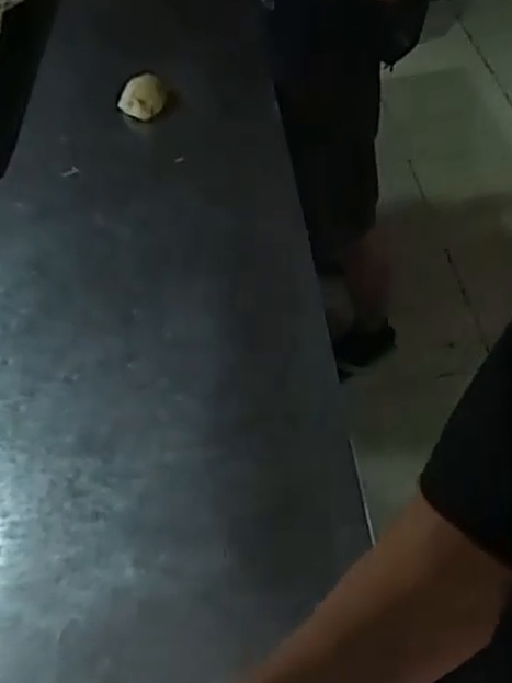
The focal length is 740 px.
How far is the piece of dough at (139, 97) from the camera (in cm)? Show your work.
Edge pixels: (144, 72), (144, 122)
Real size ≈ 6.9 cm
Apparent size = 122 − 72 = 50 px
Distance from the camera = focal length × real size ÷ apparent size = 740 × 6.9 ÷ 50 = 102.1 cm
